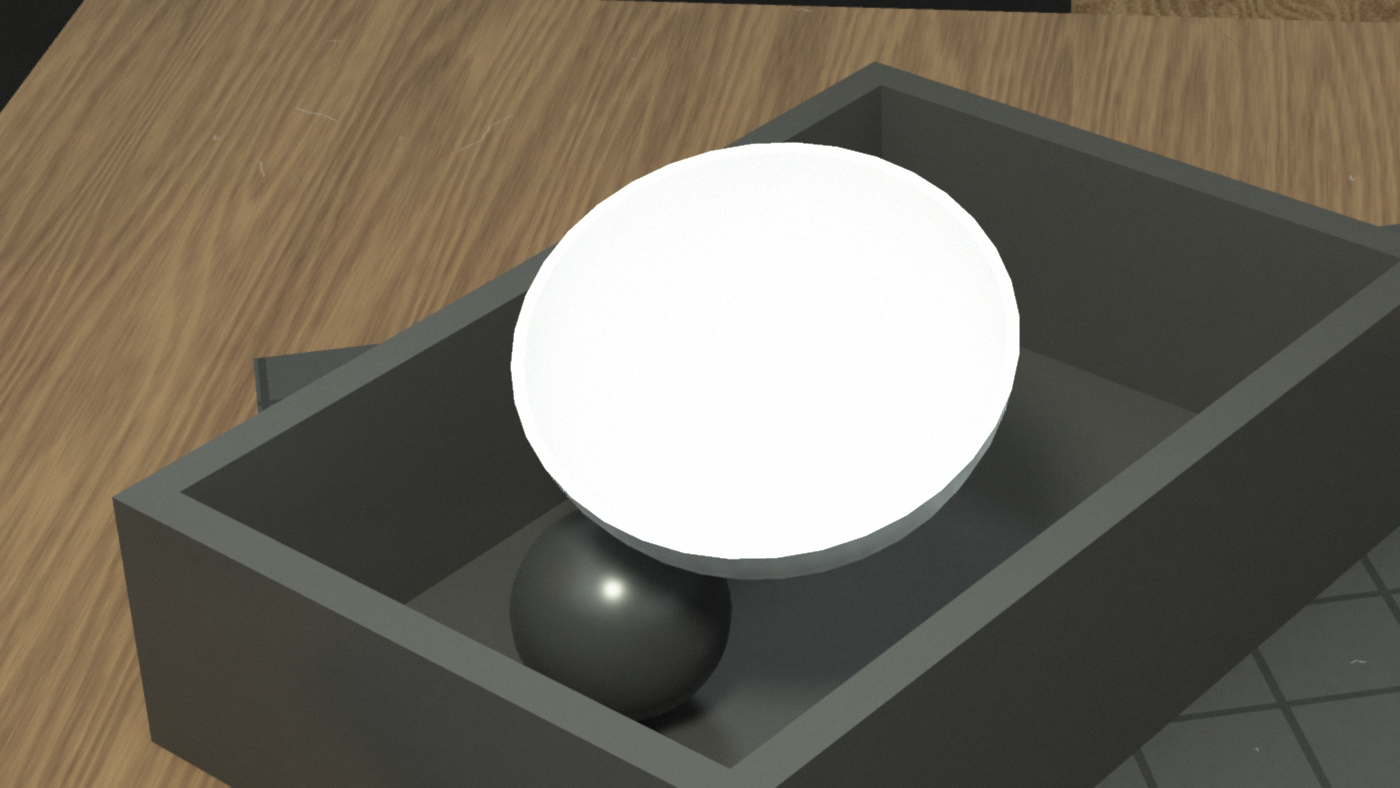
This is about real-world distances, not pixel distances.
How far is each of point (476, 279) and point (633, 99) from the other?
0.436 feet

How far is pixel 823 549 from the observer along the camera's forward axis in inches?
29.64

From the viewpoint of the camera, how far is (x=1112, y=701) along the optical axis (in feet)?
2.604

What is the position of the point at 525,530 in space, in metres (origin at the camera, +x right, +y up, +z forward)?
(-0.048, -0.038, 0.903)

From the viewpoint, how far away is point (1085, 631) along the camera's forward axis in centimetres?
77.1

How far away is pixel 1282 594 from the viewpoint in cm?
84.9

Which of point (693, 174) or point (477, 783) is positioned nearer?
point (477, 783)

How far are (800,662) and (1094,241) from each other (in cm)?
17.1

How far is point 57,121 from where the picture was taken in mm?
1140

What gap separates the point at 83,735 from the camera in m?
0.837

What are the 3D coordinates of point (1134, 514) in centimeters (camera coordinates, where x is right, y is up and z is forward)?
(10.3, -2.9, 77.1)

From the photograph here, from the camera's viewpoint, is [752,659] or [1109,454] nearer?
[752,659]

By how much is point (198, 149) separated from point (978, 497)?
1.133 feet

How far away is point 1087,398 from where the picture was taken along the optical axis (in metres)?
0.950

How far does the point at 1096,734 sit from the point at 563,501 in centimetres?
18.9

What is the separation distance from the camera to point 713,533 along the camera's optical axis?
2.647ft

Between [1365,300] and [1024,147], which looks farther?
[1024,147]
